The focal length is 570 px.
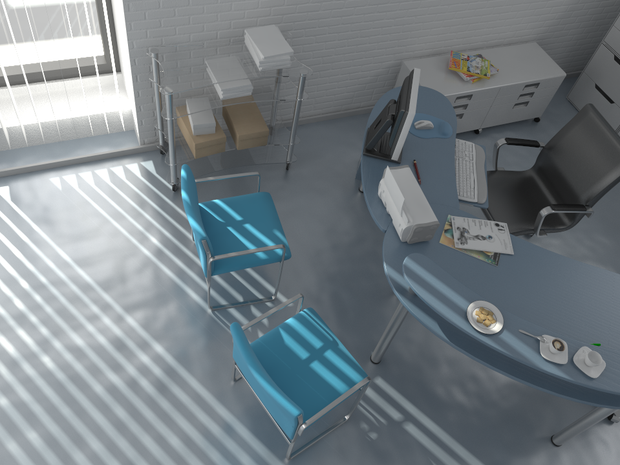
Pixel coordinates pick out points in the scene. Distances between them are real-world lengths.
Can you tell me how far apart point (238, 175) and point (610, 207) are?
2.85 metres

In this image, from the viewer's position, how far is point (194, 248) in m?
3.52

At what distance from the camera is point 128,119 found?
3.96 m

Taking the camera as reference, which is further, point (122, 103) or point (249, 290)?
point (122, 103)

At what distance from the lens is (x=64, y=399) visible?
2867 mm

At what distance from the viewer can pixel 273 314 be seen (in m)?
3.33

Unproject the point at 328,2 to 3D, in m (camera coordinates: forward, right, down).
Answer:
(3.58, 0.11, -1.44)

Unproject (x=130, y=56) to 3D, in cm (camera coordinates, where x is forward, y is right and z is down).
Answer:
(334, -105, -103)

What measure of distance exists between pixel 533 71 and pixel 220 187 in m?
2.51

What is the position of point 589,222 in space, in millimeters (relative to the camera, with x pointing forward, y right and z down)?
(4153, 2016, -70)

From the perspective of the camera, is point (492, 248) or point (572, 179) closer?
point (492, 248)

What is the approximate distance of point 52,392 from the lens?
113 inches

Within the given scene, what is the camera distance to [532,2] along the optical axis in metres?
4.29

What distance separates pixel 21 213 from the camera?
3.49 meters

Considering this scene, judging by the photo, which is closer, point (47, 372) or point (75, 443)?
point (75, 443)

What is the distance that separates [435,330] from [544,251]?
80cm

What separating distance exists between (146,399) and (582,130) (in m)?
2.89

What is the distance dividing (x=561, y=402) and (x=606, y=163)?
138 centimetres

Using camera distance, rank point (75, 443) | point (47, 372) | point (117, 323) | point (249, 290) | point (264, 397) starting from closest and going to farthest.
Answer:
point (264, 397) < point (75, 443) < point (47, 372) < point (117, 323) < point (249, 290)

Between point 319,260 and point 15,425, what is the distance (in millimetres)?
1865

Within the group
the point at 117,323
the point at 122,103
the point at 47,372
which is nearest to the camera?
the point at 47,372

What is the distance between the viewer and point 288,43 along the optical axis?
11.5 feet

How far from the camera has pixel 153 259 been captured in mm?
3431
